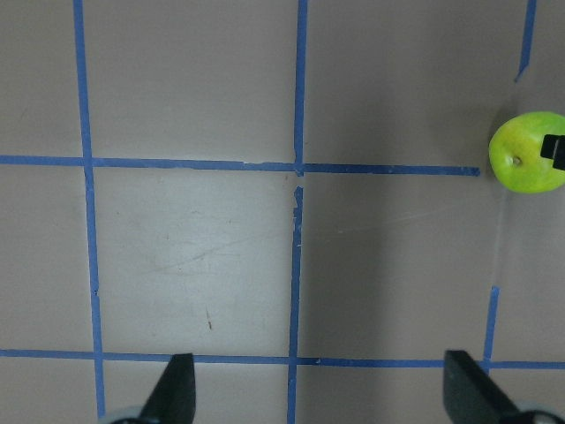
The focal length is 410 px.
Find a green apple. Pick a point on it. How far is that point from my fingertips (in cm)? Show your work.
Where the fingertips would meet: at (316, 360), depth: about 16.0 cm
Green apple: at (515, 147), depth: about 40.8 cm
Forward = object depth - fingertip depth = 40.8 - 16.0 = 24.8 cm
Right of the fingertips: about 21.8 cm
Down from the fingertips: about -12.3 cm
Straight-line distance = sqrt(forward^2 + right^2 + down^2) = sqrt(24.8^2 + 21.8^2 + (-12.3)^2) = 35.2 cm
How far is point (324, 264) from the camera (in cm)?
48.6
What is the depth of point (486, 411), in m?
0.113
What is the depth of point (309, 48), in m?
0.442
